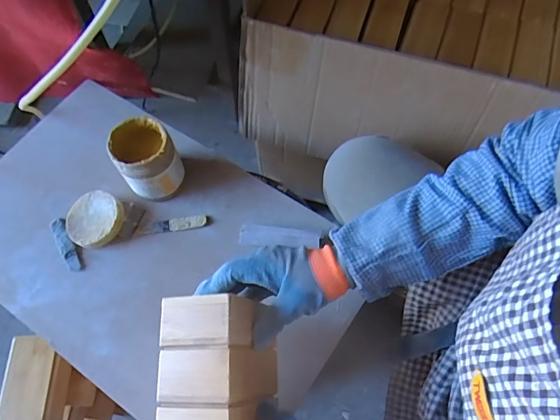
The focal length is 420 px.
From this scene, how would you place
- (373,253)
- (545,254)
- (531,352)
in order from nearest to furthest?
(531,352) < (545,254) < (373,253)

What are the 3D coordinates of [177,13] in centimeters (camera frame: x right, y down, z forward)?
(-21.8, -41.5, 92.0)

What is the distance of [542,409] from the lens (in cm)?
23.8

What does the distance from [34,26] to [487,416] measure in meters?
0.67

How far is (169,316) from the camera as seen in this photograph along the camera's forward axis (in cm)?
39.6

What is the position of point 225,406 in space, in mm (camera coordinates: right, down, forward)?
(-48, 173, 353)

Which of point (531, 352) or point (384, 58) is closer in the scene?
point (531, 352)

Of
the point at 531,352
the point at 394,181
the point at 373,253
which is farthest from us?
the point at 394,181

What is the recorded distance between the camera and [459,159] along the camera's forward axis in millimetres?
430

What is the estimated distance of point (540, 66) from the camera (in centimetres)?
61.1

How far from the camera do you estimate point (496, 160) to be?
1.295ft

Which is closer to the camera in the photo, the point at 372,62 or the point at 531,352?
the point at 531,352

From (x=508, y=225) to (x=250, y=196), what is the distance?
14.09 inches

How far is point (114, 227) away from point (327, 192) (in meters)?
0.31

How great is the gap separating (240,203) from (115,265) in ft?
0.65

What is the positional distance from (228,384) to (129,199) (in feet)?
1.20

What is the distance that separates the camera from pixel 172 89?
107.8 cm

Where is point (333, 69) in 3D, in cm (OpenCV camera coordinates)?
(7.7, -19.8, 61.0)

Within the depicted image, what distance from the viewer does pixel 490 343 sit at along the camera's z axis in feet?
0.97

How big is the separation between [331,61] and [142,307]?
16.90 inches

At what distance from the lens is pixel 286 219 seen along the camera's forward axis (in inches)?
23.78

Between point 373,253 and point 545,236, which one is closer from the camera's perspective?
point 545,236

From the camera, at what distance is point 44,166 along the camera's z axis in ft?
2.24
